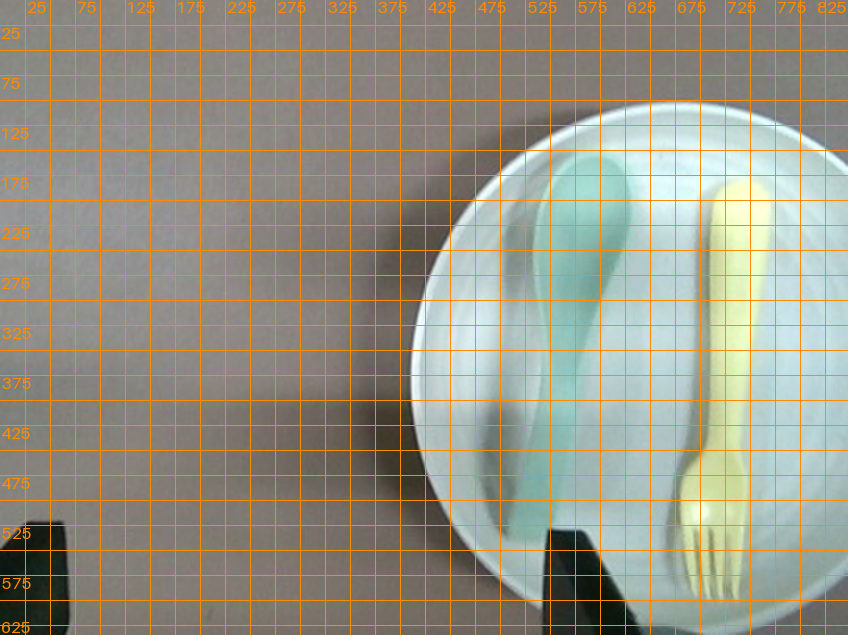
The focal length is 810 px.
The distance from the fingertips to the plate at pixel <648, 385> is 0.205 m.
